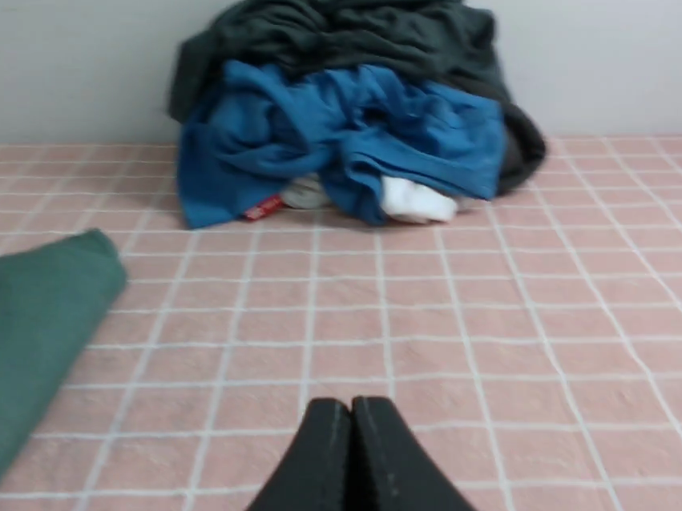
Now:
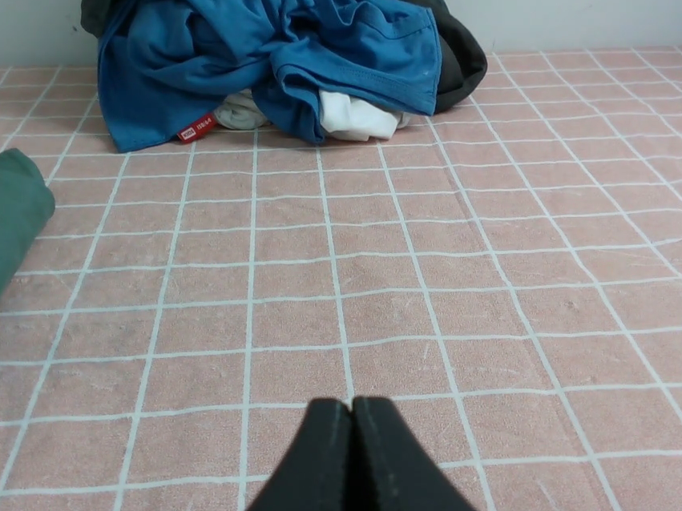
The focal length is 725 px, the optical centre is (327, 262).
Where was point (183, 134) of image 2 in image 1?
[251, 213]
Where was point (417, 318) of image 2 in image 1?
[468, 404]
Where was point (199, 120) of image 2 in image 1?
[266, 200]
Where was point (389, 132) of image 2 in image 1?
[447, 216]
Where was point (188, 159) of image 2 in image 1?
[253, 237]
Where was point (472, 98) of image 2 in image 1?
[531, 183]
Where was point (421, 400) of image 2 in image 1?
[468, 490]
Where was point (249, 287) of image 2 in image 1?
[304, 366]
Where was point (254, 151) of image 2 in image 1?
[316, 231]
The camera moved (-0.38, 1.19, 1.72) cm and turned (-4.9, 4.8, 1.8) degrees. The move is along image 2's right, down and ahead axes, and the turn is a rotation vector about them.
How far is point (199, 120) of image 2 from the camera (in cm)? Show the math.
Match in image 1: (266, 200)
Lens distortion: small
Corrected for the turn = (266, 200) rotated by (4.9, -4.8, -1.8) degrees = (200, 139)
Disparity in y = 139 − 120 = 19 px
Pixels from centre = 139 − 262 = -123 px
Depth = (focal length × move down − pixels from centre × move ahead) ÷ disparity = (725 × 1.19 − (-123) × 1.72) ÷ 19 = (862.75 − (-211.56)) ÷ 19 = 1074.31 ÷ 19 = 56.5 cm
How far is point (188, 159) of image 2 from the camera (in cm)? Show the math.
Match in image 1: (253, 237)
Lens distortion: small
Corrected for the turn = (253, 237) rotated by (4.9, -4.8, -1.8) degrees = (188, 177)
Disparity in y = 177 − 159 = 18 px
Pixels from centre = 177 − 262 = -85 px
Depth = (focal length × move down − pixels from centre × move ahead) ÷ disparity = (725 × 1.19 − (-85) × 1.72) ÷ 18 = (862.75 − (-146.2)) ÷ 18 = 1008.95 ÷ 18 = 56.1 cm
